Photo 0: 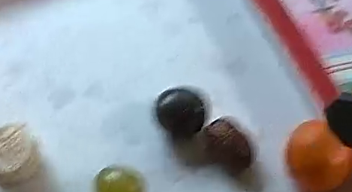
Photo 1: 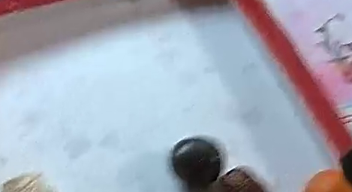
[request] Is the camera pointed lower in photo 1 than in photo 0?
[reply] no
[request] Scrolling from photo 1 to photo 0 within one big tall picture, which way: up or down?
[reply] down
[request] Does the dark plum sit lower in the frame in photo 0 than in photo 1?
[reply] no
